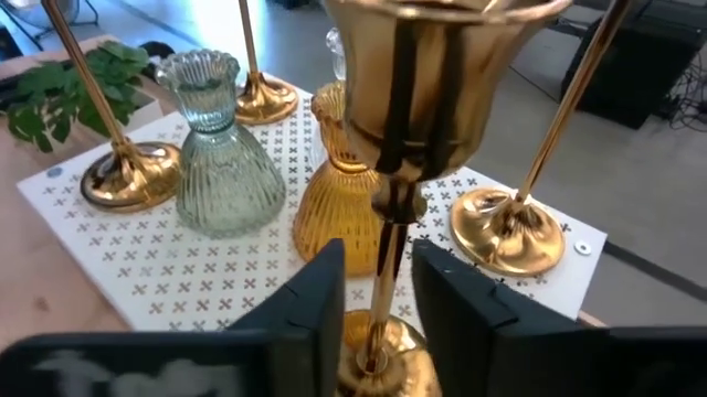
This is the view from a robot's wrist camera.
Query: Say whether the gold candle stick holder located at <506, 232> is less than 0.07 m from the pincer tips. (yes/no)
Result: No.
Query: Left or right of the claw is the short gold candlestick located at <130, 178>?
Result: Left.
Query: The short gold candlestick located at <130, 178>: how far in front of the fingers, along the direction the hand points in metres? A rough figure will do.
Result: 0.12 m.
